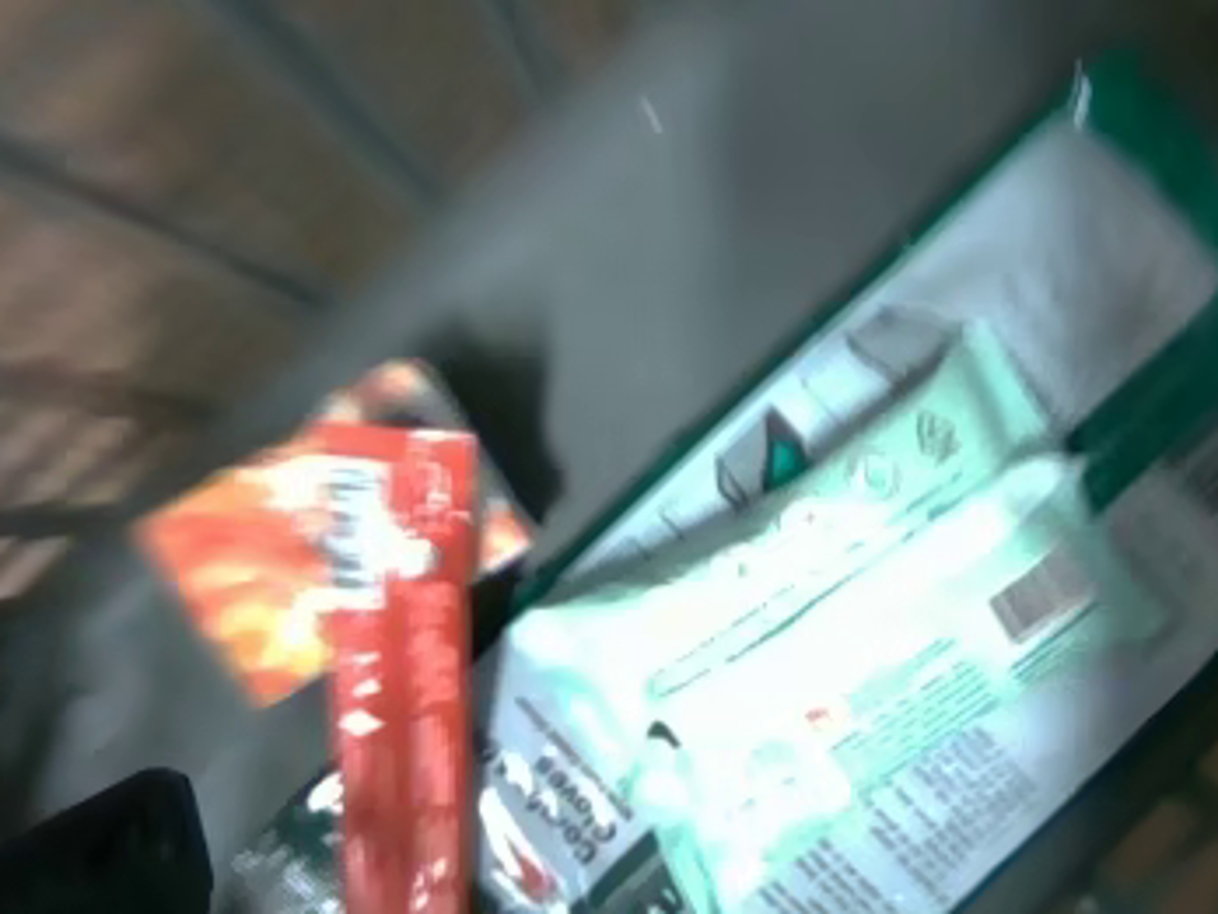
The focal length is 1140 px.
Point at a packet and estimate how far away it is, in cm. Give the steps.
Position in the image: (393, 474)
Opposite edges: (334, 728), (467, 728)
Apparent size = 467 - 334 = 133 px
True size ≈ 2.9 cm
Depth = focal length × true size / apparent size = 1140 × 2.9 / 133 = 24.9 cm
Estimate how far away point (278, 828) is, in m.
0.281
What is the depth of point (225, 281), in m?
0.222
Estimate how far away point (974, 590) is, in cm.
26.9
